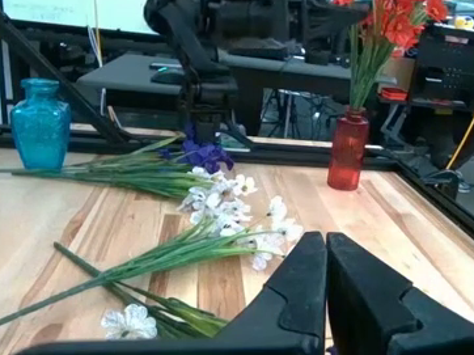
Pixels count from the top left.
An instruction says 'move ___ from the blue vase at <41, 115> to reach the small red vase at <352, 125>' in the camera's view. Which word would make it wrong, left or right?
left

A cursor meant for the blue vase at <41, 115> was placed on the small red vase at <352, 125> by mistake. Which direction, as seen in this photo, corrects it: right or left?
left

